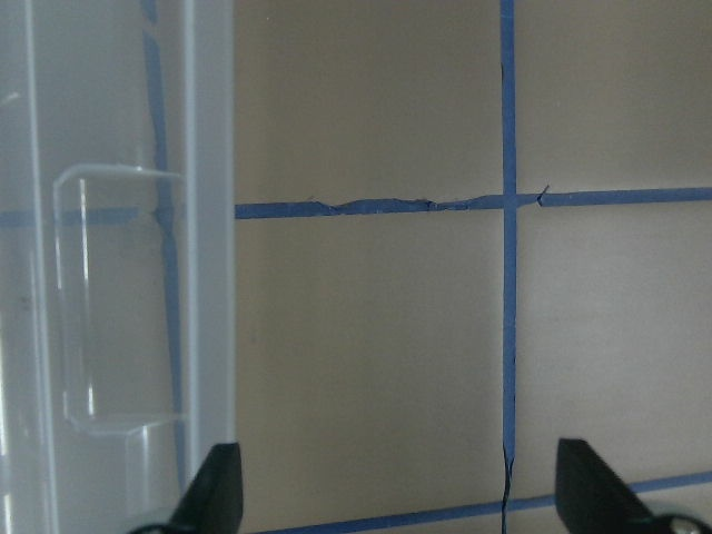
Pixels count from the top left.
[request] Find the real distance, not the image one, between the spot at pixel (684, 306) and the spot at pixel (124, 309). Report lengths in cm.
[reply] 42.4 centimetres
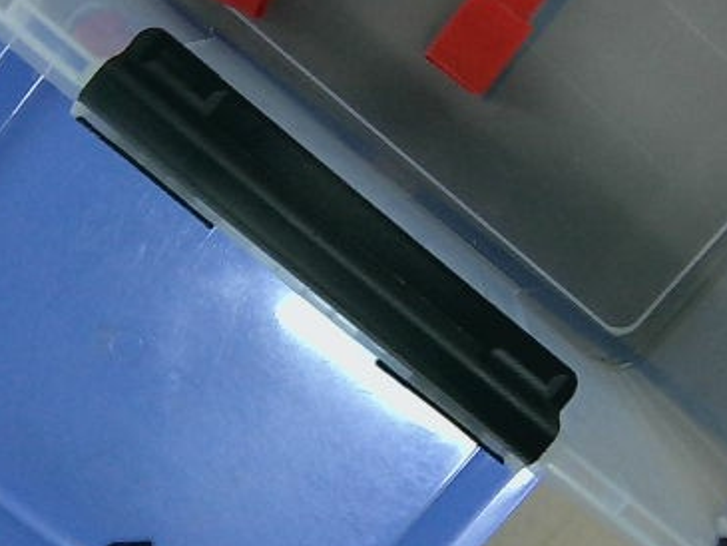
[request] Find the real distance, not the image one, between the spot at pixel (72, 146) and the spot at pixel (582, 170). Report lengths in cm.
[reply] 24.8 centimetres
